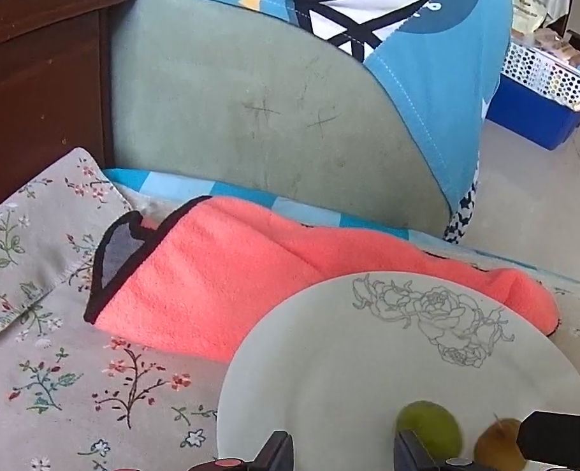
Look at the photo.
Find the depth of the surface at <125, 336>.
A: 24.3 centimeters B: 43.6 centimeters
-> A
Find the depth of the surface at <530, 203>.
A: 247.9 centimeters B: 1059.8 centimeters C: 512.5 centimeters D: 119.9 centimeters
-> D
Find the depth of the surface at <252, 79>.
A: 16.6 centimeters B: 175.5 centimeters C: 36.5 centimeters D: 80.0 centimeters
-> C
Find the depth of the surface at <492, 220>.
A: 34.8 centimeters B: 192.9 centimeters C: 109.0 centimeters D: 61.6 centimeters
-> C
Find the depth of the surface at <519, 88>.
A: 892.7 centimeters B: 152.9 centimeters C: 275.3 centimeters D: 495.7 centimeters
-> B
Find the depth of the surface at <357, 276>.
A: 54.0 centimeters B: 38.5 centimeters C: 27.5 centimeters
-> C
